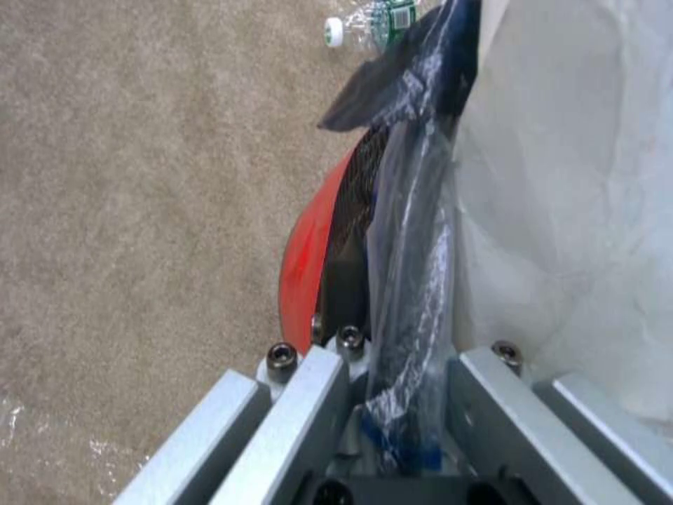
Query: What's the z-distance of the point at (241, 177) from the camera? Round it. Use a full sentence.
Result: The estimated depth of the point at (241, 177) from the camera is 46 centimetres.
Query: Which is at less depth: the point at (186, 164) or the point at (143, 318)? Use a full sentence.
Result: Out of the point at (186, 164) and the point at (143, 318), closest to the camera is the point at (143, 318).
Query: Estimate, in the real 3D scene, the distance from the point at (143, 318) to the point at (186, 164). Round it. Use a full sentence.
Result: The 3D distance between the point at (143, 318) and the point at (186, 164) comes to 16 centimetres.
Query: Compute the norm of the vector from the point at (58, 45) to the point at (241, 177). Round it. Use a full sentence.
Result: The vector from the point at (58, 45) to the point at (241, 177) has a length of 27 centimetres.
